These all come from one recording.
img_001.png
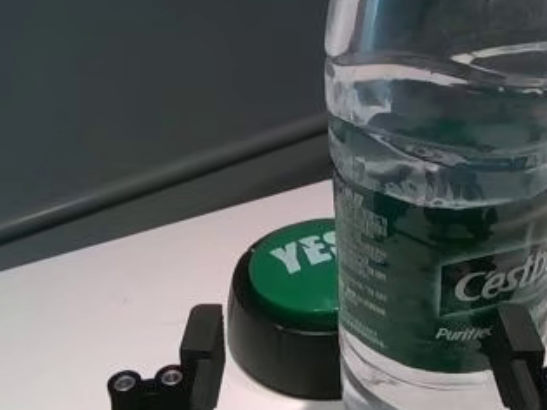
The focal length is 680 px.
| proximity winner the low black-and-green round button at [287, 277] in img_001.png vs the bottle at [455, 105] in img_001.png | the bottle |
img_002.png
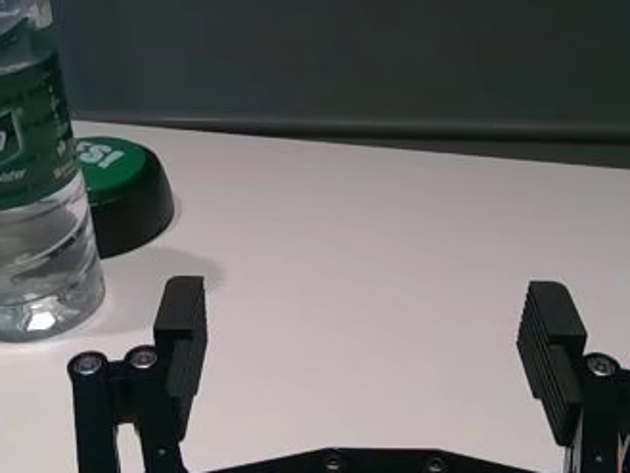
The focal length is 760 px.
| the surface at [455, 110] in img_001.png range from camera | 146 mm |
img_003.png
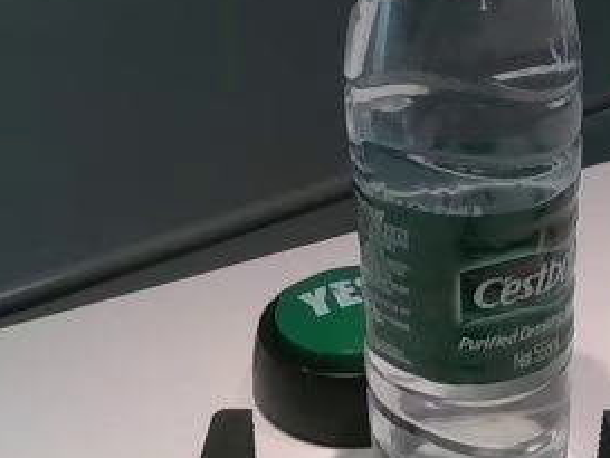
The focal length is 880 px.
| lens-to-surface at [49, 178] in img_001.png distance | 800 mm |
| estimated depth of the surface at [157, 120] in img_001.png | 827 mm |
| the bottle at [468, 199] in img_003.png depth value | 216 mm |
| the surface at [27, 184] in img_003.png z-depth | 833 mm |
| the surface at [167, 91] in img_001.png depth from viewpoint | 814 mm |
